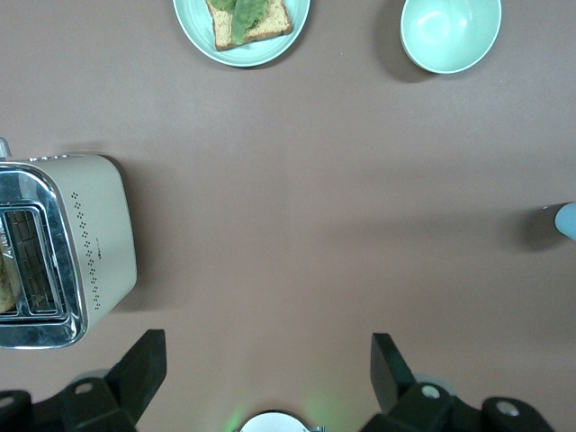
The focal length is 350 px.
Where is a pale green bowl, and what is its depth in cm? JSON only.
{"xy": [446, 35], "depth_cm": 51.2}
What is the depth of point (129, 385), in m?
0.119
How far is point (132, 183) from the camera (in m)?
0.588
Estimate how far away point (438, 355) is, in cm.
66.1
